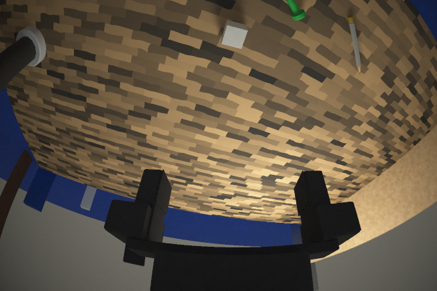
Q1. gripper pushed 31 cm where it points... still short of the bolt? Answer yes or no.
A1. no

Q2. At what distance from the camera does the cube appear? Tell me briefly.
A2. The depth of the cube is 27.1 cm.

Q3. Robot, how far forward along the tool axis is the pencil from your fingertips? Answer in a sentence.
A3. In the gripper's forward direction, the gap from the tips to the pencil measures 25.7 cm.

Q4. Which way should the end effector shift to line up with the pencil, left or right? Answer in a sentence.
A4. Relative to the end effector, the pencil falls on the right.

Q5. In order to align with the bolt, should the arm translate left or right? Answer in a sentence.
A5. With the gripper as reference, the bolt sits to the right.

